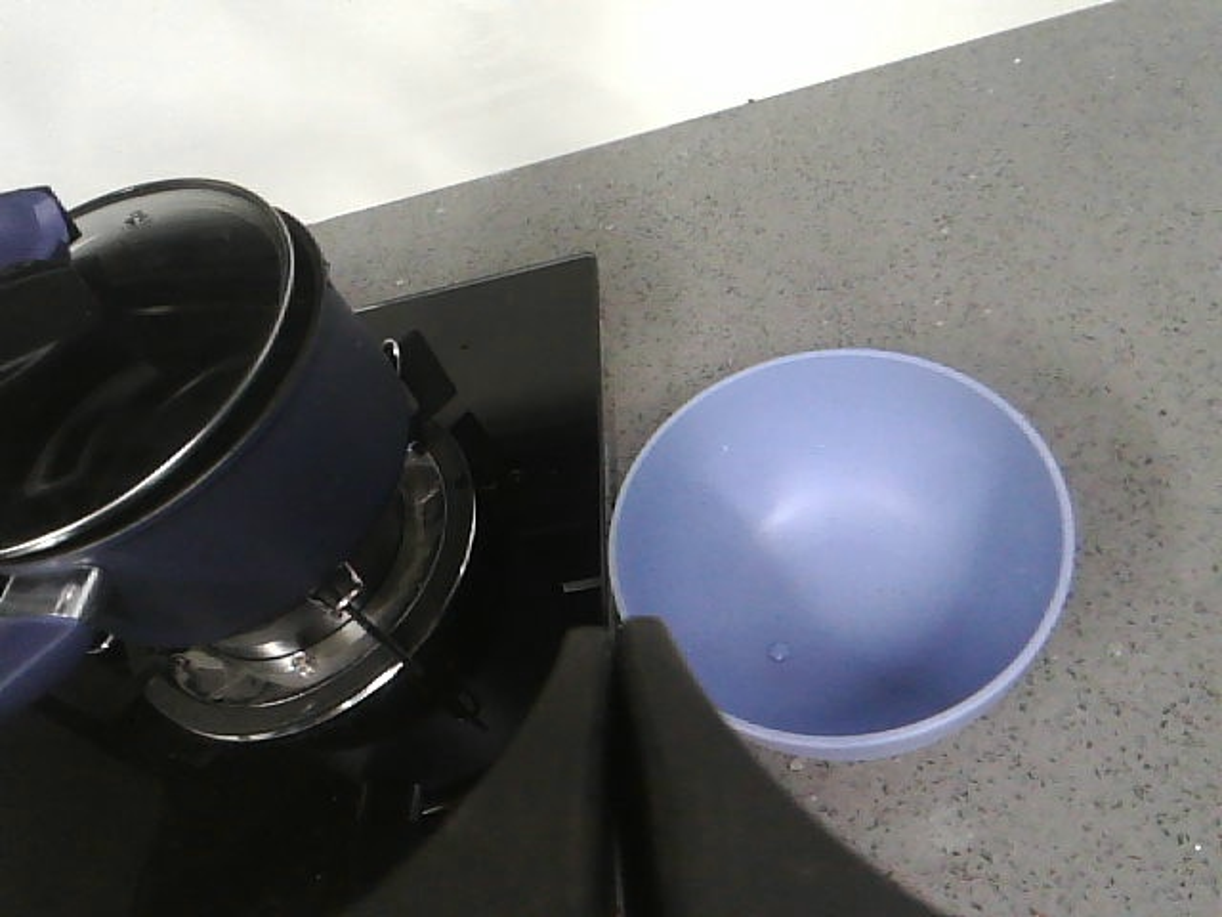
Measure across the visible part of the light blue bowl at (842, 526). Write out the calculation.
Real span: about 15.0 cm
Edges: (703, 393), (1000, 696)
Span in pixels = sqrt((1000 - 703)^2 + (696 - 393)^2) = 424 px
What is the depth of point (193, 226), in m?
0.371
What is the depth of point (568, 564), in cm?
41.3
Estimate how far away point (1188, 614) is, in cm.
33.3
